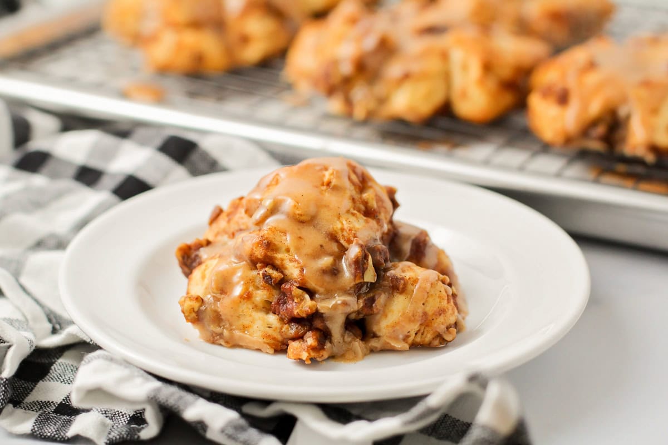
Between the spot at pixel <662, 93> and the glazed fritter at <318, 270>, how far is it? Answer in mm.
218 millimetres.
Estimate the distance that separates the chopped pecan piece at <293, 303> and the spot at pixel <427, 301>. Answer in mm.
46 millimetres.
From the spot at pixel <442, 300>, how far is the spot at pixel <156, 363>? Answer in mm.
99 millimetres.
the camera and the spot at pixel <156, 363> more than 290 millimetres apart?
Yes.
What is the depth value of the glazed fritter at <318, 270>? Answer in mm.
413 millimetres.
